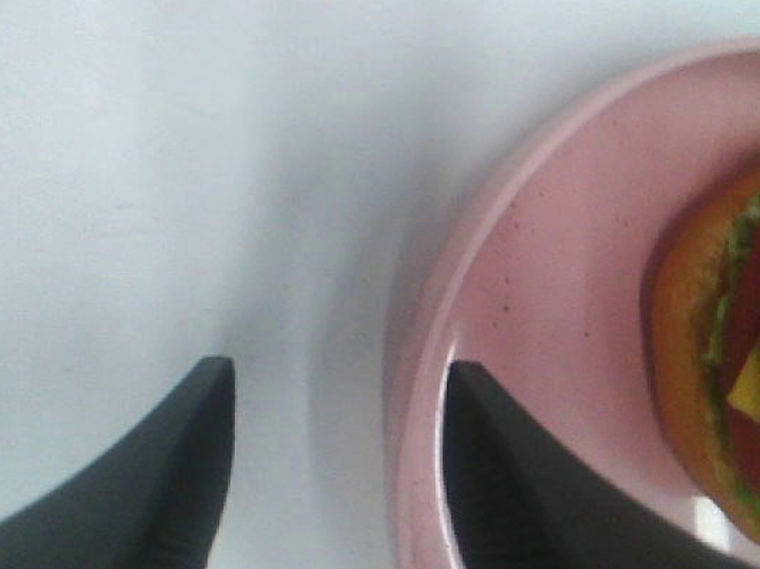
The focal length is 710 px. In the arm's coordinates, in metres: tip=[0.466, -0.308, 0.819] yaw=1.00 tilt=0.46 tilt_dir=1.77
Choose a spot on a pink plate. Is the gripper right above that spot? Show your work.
Pink plate: at (532, 295)
Spot straight below the gripper: (284, 377)
Offset right in the image ≈ 0.058 m
Offset up in the image ≈ 0.019 m
Image right, in the arm's axes = (cos(yaw), sin(yaw)) = (cos(1.00), sin(1.00)) = (0.540, 0.841)
Image up, in the arm's axes = (-sin(yaw), cos(yaw)) = (-0.841, 0.540)
Move = offset right · image right + offset up · image up = 0.058 · (0.540, 0.841) + 0.019 · (-0.841, 0.540) = (0.015, 0.059) m
Target = tip + move = (0.466, -0.308) + (0.015, 0.059) = (0.481, -0.249) m
Distance to move = √(0.015² + 0.059²) = 0.061 m
Lined up (within 0.02 m)? 0.061 ≥ 0.02, so no
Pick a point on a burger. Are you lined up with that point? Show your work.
Burger: at (727, 280)
Spot straight below the gripper: (284, 377)
Offset right in the image ≈ 0.097 m
Offset up in the image ≈ 0.024 m
Image right, in the arm's axes = (cos(yaw), sin(yaw)) = (cos(1.00), sin(1.00)) = (0.540, 0.841)
Image up, in the arm's axes = (-sin(yaw), cos(yaw)) = (-0.841, 0.540)
Move = offset right · image right + offset up · image up = 0.097 · (0.540, 0.841) + 0.024 · (-0.841, 0.540) = (0.032, 0.095) m
Target = tip + move = (0.466, -0.308) + (0.032, 0.095) = (0.498, -0.213) m
Distance to move = √(0.032² + 0.095²) = 0.100 m
Lined up (within 0.02 m)? 0.100 ≥ 0.02, so no
